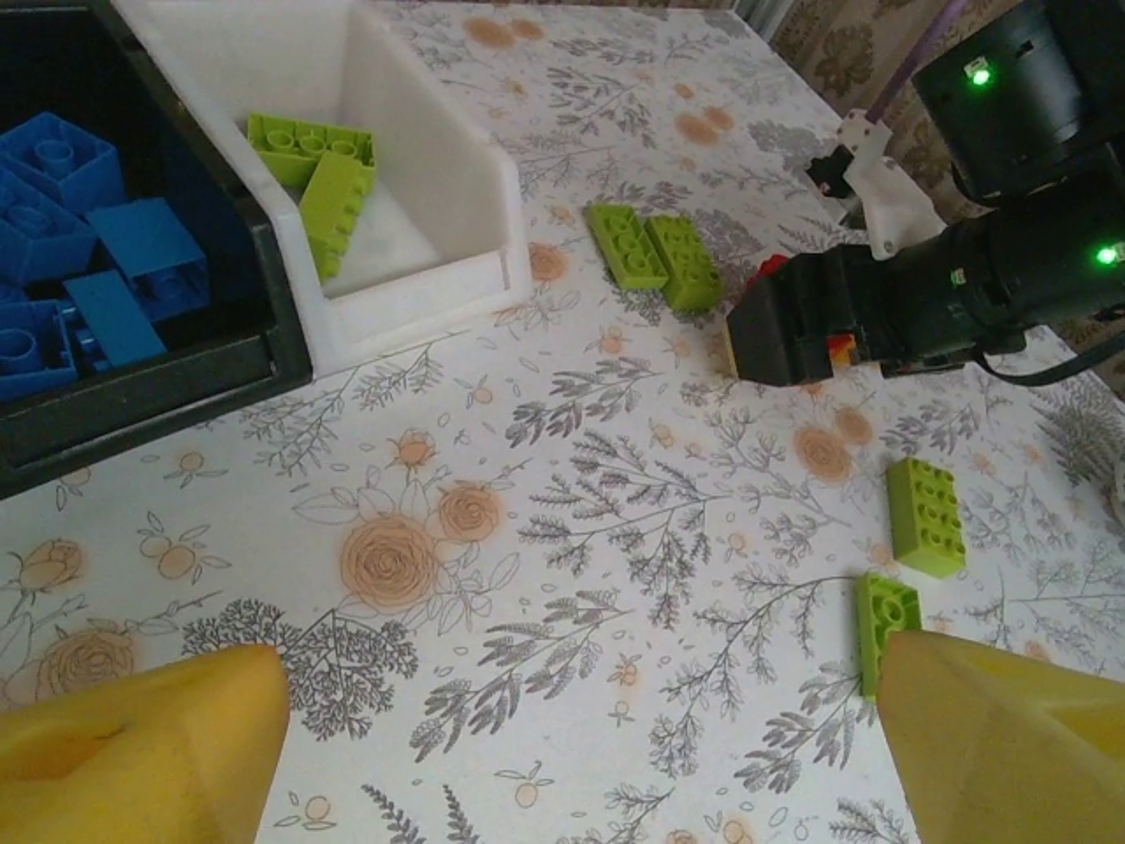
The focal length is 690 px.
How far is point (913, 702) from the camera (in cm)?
8.5
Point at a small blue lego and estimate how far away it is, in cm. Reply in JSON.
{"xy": [57, 157], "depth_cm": 28.5}
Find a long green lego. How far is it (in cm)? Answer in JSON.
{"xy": [888, 605], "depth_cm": 34.9}
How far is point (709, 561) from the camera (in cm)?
33.7
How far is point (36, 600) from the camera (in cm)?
23.1
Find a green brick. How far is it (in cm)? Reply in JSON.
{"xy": [927, 540], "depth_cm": 36.7}
